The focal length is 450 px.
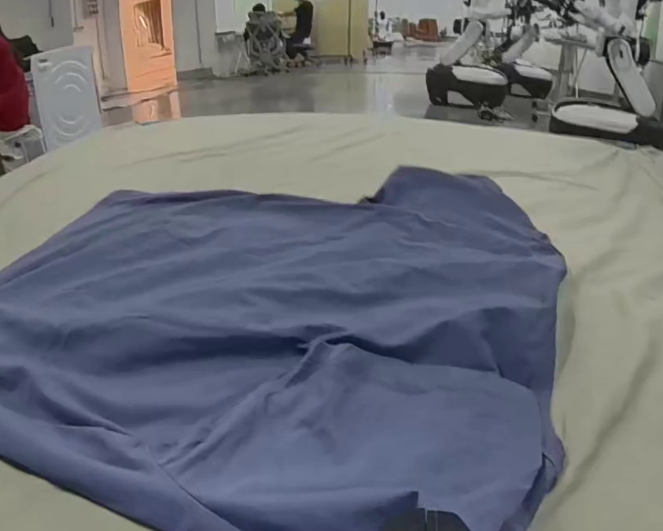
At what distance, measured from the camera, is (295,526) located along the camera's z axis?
201mm

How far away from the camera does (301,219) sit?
542mm

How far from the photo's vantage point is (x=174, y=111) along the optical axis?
15.629 feet

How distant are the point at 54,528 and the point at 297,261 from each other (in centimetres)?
32.0

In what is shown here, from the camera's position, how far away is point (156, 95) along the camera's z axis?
612.6 cm

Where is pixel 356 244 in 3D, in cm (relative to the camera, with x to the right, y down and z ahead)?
(2.6, -2.2, 47.2)

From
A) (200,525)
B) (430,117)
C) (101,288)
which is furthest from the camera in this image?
(430,117)

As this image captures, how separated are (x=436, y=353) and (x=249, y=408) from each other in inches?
5.32

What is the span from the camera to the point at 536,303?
0.337 meters

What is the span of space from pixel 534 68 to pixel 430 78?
1.749 metres

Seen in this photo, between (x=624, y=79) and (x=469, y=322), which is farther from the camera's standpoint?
(x=624, y=79)

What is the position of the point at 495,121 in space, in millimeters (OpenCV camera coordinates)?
(1268, -1192, 3339)

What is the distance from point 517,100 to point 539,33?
90.7 centimetres

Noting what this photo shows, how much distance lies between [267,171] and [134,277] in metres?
0.343

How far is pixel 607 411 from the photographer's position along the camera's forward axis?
25.6cm

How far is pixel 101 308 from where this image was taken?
40.3cm

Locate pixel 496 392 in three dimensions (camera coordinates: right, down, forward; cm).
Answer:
(10.3, 8.0, 26.0)

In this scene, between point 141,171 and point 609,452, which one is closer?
point 609,452

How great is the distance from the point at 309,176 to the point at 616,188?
0.512 metres

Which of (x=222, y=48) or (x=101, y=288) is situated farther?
(x=222, y=48)

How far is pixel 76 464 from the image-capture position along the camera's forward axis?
0.808 ft

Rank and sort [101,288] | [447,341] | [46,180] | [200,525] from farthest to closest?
[46,180]
[101,288]
[447,341]
[200,525]

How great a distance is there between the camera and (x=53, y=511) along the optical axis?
22.2cm
